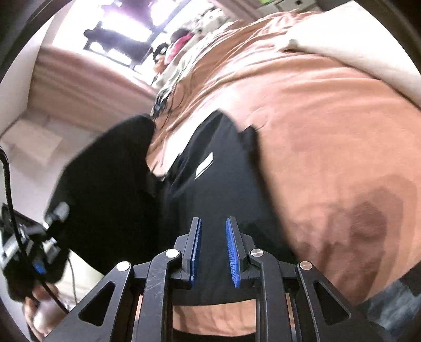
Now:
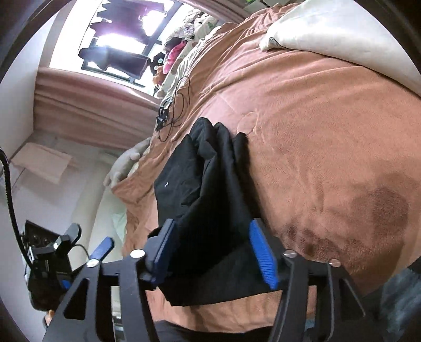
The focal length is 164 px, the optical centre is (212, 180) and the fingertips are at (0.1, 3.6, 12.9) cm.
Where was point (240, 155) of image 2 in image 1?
[250, 149]
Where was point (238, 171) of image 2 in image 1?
[249, 165]
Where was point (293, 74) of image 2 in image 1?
[312, 77]
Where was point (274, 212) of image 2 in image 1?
[287, 211]
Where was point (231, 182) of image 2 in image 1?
[244, 175]
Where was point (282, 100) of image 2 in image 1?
[299, 100]
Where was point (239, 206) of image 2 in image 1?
[255, 202]
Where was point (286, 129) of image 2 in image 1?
[303, 127]
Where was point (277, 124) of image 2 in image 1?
[293, 121]
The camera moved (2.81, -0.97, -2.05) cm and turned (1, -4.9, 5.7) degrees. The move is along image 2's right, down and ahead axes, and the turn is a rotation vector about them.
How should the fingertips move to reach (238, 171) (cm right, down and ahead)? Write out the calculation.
Same point in image 1: (249, 165)
Lens distortion: small
Corrected for the turn = (249, 165) rotated by (-1, 4.9, -5.7) degrees = (262, 163)
Shift in x = 262 - 238 = 24 px
Pixels from centre = 262 - 212 = 50 px
Depth = (focal length * move right - pixels from centre * move ahead) / shift = (164 * 2.81 - 50 * (-2.05)) / 24 = (460.84 - (-102.5)) / 24 = 563.34 / 24 = 23.5 cm
Right of the camera = (x - centre x) * depth / focal length = (238 - 212) * 23.5 / 164 = 3.7 cm
Down from the camera = (y - centre y) * depth / focal length = (171 - 180) * 23.5 / 164 = -1.3 cm
From the fingertips = (right, down, depth) - fingertips = (3.7, -1.3, 23.5) - (0.1, 3.6, 12.9) = (3.6, -4.9, 10.6) cm
Between the fingers? no
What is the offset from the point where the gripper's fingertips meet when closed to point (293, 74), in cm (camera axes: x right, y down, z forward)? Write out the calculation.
Same point in image 1: (312, 77)
Lens distortion: too large to triangulate
Depth ~ 19.2 cm
Right of the camera ~ 12.6 cm
Down from the camera ~ -16.5 cm
From the fingertips = (right, down, depth) - fingertips = (12.6, -16.5, 19.2) - (0.1, 3.6, 12.9) = (12.5, -20.1, 6.3) cm
Between the fingers? no
